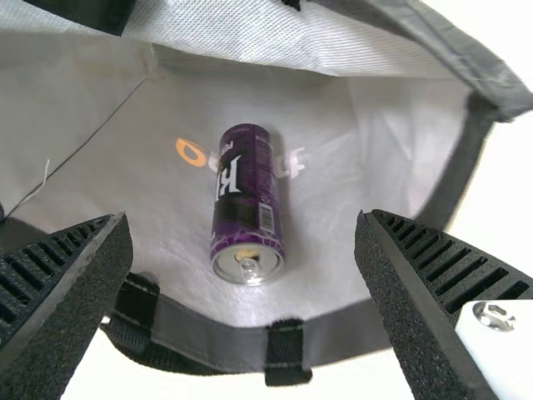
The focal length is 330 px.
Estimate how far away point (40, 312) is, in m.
0.067
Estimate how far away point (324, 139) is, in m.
0.380
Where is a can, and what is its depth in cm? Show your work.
Pixel: (243, 196)
Opposite edges: (214, 204), (278, 204)
Size in the image = 278 − 214 = 64 px
Physical size ≈ 5.4 cm
Distance = focal length × physical size / size in the image = 330 × 5.4 / 64 = 27.8 cm
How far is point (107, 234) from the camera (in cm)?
9.6
